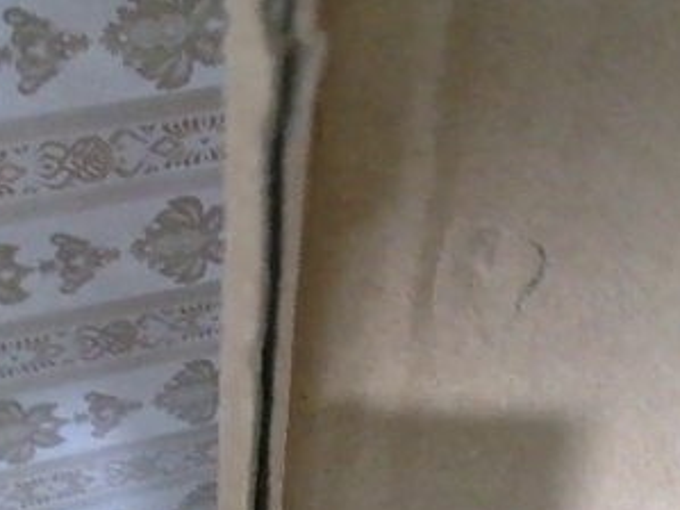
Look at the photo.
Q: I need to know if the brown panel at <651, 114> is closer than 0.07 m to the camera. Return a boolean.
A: False
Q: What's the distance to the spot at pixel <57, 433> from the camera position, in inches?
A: 24.1 in
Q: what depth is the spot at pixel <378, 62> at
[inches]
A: 3.7 in
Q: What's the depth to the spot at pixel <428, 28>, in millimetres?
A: 96 mm
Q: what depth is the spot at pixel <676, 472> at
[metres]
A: 0.140 m
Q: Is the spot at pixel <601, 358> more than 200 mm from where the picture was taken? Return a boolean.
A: False
